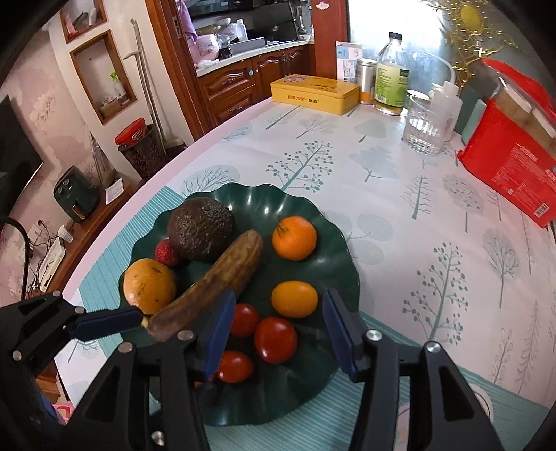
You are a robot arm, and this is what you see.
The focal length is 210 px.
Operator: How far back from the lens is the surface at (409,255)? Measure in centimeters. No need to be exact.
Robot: The distance from the camera to the surface at (409,255) is 19 cm.
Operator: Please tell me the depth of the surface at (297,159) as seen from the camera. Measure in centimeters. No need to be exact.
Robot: The surface at (297,159) sits 29 cm from the camera.
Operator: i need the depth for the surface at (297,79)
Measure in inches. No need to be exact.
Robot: From the viewpoint of this photo, the surface at (297,79) is 15 in away.
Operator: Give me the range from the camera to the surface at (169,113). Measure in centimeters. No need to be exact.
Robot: The distance from the camera to the surface at (169,113) is 102 cm.
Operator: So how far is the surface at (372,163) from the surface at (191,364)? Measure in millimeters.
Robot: Measured point to point, the surface at (372,163) and the surface at (191,364) are 311 mm apart.
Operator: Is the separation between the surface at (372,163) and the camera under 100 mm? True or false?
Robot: False.
